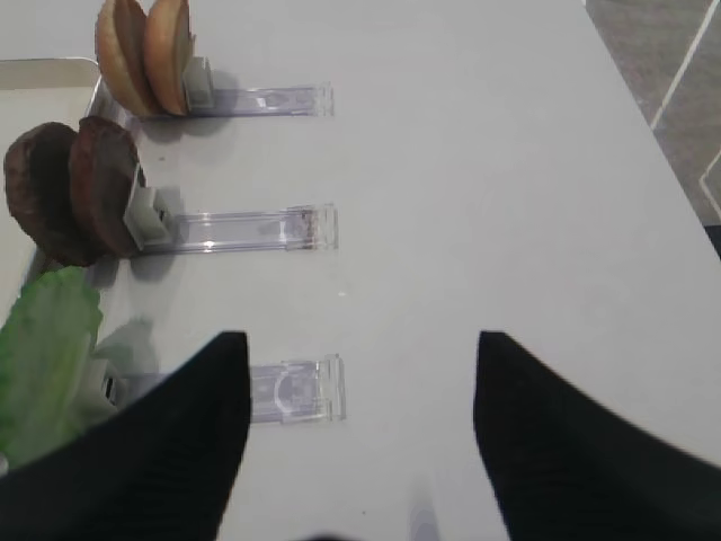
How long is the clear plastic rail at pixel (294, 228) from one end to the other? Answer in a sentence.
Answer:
Tip to tip, the clear plastic rail at pixel (294, 228) measures about 4.8 in.
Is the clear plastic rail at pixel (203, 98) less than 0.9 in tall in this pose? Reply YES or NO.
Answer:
NO.
